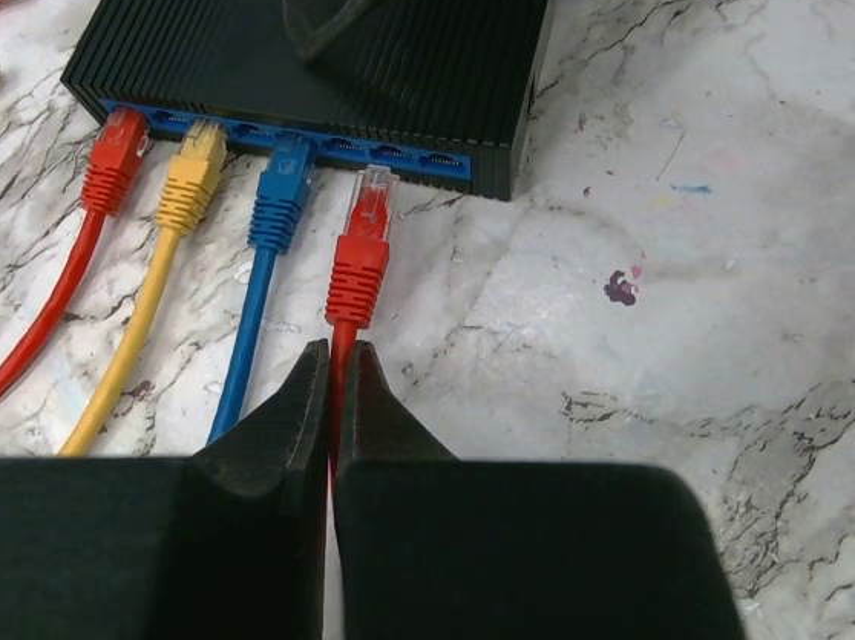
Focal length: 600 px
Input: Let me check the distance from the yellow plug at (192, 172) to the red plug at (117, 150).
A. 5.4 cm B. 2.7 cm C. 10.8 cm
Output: B
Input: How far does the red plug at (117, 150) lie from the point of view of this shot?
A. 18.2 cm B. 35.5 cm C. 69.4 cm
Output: A
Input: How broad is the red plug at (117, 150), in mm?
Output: 14 mm
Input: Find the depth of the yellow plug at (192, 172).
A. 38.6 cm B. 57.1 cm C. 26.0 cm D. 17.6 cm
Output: D
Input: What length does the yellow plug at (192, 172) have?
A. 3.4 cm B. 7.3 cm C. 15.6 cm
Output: A
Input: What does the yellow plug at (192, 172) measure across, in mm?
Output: 14 mm
